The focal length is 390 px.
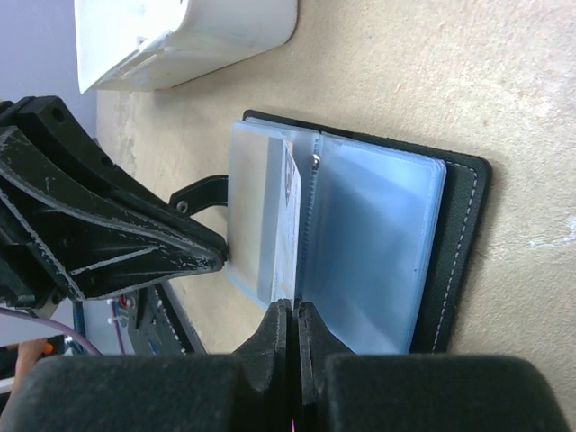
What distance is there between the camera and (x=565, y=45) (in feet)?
0.328

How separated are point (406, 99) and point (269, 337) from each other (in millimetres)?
99

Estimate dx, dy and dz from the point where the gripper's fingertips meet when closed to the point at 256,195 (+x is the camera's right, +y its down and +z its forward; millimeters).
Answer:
(-18, -38, 52)

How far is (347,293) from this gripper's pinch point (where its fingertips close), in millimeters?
26

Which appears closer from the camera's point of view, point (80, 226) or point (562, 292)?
point (562, 292)

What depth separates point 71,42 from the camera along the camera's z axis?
0.603 m

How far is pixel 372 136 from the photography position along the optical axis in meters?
0.150

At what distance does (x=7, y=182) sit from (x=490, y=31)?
0.201 metres

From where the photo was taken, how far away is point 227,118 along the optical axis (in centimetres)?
26.2

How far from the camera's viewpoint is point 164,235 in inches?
8.22

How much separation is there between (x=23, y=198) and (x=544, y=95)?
0.211m

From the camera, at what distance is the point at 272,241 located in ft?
0.627

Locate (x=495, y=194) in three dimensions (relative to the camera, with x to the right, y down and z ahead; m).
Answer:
(0.064, -0.006, 0.117)

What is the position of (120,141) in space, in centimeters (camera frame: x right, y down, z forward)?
(-22.3, -9.8, 52.5)

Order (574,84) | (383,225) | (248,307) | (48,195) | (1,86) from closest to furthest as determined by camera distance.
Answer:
(574,84)
(383,225)
(48,195)
(248,307)
(1,86)

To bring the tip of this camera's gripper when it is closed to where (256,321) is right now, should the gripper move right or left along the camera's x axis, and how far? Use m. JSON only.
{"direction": "left", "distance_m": 0.023}

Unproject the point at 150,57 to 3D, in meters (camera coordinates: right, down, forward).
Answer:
(-0.075, -0.087, 0.216)

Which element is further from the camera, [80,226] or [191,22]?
[80,226]

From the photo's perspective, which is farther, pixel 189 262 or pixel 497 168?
pixel 189 262

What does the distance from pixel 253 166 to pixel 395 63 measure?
3.40 inches

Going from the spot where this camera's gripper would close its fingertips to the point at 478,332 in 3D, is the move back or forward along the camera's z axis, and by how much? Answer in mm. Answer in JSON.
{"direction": "back", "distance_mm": 24}

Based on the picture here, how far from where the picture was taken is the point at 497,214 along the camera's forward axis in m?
0.117

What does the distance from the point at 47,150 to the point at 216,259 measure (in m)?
0.101

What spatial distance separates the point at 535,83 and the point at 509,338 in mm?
75

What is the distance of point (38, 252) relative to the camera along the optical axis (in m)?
0.199

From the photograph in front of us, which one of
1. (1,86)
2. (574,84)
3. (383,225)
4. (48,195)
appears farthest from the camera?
(1,86)

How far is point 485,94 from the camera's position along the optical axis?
0.388 feet
